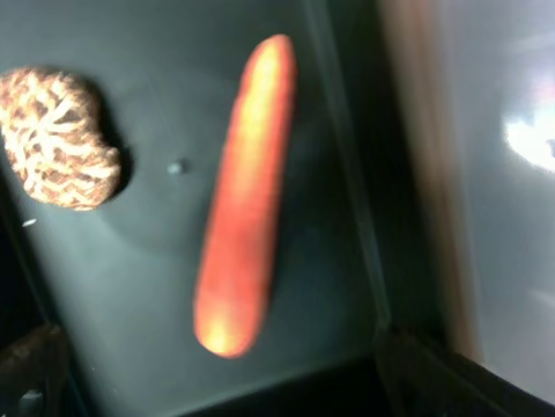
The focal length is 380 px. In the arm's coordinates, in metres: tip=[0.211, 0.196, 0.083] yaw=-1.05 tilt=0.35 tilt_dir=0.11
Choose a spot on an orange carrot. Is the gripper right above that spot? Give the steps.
Orange carrot: at (235, 277)
Where the gripper would land: (194, 252)
Error right in the image ≈ 0.019 m
Error up in the image ≈ -0.010 m
Image right, in the arm's axes = (cos(yaw), sin(yaw)) = (cos(-1.05), sin(-1.05)) = (0.498, -0.867)
Image up, in the arm's axes = (-sin(yaw), cos(yaw)) = (0.867, 0.498)
Move = error right × image right + error up × image up = 0.019 × (0.498, -0.867) + (-0.010) × (0.867, 0.498) = (0.001, -0.021) m
New position = tip + move = (0.211, 0.196) + (0.001, -0.021) = (0.212, 0.175) m
Length of the move = √(0.001² + (-0.021)²) = 0.021 m
Lined up (within 0.02 m)? 0.021 ≥ 0.02, so no
